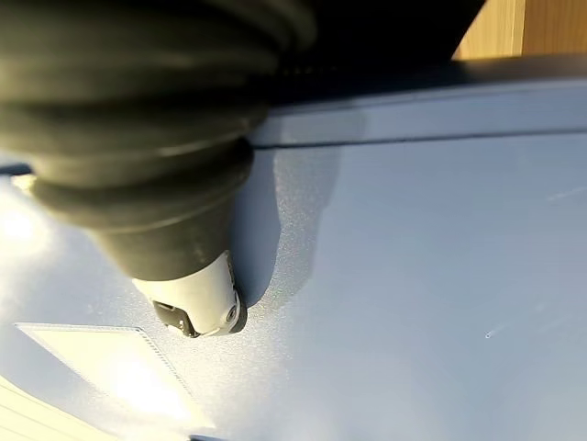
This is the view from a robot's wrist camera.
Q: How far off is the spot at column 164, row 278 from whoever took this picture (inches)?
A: Roughly 3.7 in.
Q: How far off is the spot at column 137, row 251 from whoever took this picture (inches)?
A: Roughly 3.4 in.
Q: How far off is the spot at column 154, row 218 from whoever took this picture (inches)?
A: Roughly 3.0 in.
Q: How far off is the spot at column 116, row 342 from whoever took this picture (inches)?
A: Roughly 7.8 in.
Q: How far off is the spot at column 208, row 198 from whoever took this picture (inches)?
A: Roughly 3.0 in.
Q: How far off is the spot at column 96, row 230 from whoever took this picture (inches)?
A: Roughly 3.1 in.
